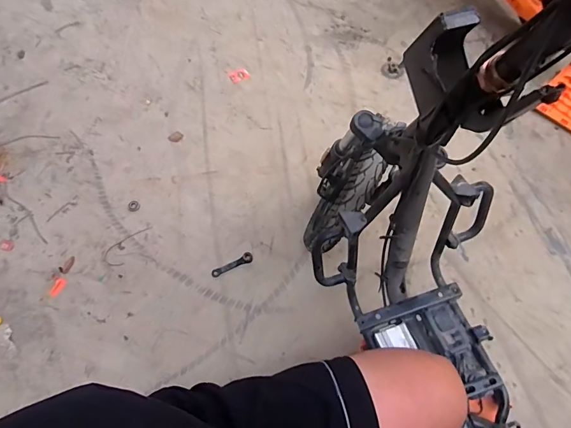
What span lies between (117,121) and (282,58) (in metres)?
0.654

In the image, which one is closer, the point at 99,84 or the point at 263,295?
the point at 263,295

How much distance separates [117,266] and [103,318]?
0.481ft

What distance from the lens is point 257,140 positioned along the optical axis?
128.3 centimetres

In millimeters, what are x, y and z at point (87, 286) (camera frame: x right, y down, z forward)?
(-555, 205, 1053)

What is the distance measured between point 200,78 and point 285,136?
16.77 inches

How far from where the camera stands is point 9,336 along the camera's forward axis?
3.200ft

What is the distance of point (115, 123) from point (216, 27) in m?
0.592

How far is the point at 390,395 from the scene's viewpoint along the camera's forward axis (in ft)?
1.578

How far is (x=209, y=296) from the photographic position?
3.449 feet

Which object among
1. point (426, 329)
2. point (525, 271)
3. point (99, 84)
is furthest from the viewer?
point (99, 84)

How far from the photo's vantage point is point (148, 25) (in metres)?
1.547

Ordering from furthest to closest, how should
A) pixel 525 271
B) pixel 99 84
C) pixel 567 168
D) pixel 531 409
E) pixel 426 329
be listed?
pixel 99 84
pixel 567 168
pixel 525 271
pixel 531 409
pixel 426 329

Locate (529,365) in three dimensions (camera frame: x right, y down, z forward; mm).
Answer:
(639, 398, 979)

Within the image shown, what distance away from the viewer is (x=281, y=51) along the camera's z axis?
1465 millimetres

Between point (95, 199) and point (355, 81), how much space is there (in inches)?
39.21

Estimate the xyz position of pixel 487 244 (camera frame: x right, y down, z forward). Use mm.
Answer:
(605, 91, 1121)

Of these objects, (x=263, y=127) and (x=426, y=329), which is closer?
(x=426, y=329)

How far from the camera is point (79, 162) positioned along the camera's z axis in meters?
1.232

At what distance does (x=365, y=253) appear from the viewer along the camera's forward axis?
43.16 inches

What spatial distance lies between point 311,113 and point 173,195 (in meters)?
0.566

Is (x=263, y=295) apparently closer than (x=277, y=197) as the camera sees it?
Yes

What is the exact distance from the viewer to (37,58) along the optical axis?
1448 mm
